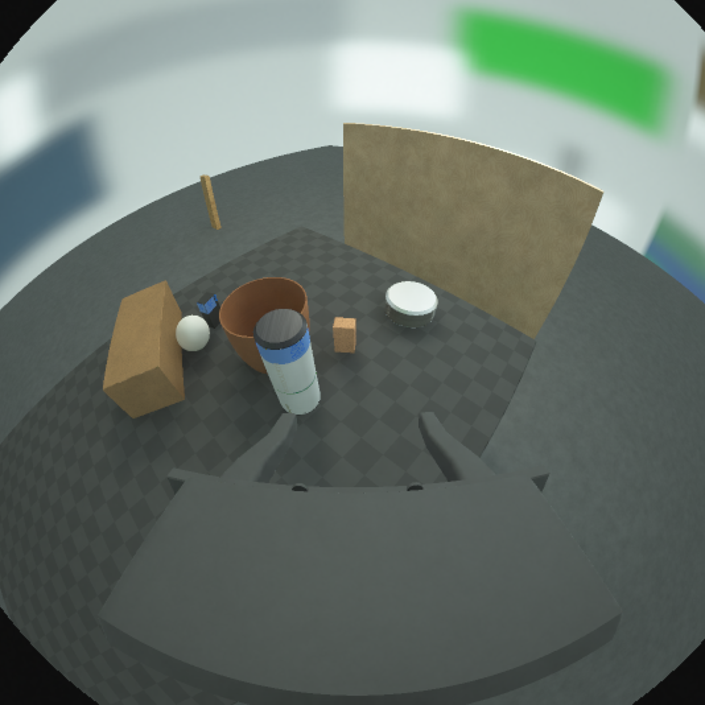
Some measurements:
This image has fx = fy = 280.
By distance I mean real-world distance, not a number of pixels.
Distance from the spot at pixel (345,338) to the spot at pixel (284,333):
6 in
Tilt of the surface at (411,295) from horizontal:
0 deg
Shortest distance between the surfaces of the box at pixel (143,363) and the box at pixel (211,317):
2 in
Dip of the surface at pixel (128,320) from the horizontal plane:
0 deg
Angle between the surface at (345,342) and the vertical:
0 deg
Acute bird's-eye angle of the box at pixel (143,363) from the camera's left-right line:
64 deg
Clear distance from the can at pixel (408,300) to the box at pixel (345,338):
3 in
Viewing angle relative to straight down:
40 deg
